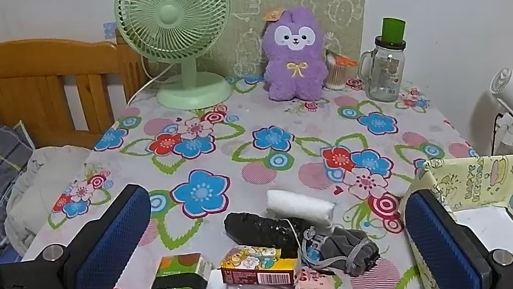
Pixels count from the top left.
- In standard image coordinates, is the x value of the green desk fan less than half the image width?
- yes
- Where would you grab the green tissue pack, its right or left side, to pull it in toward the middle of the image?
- right
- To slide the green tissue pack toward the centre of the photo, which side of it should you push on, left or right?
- left
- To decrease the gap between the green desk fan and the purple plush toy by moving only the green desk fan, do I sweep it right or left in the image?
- right
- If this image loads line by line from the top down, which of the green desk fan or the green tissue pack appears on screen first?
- the green desk fan
